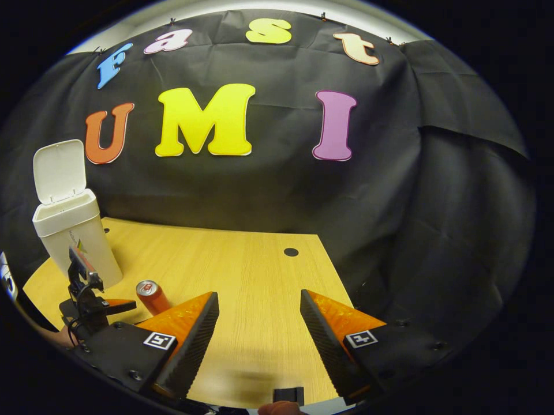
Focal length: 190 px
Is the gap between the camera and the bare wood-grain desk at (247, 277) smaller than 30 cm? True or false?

false

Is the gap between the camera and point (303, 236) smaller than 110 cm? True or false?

true

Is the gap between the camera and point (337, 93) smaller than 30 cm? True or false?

false

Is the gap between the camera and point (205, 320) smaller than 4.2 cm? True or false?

false

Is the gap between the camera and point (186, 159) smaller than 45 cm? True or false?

false

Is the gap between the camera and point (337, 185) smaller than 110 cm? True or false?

true

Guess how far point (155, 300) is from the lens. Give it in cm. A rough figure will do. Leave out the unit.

27

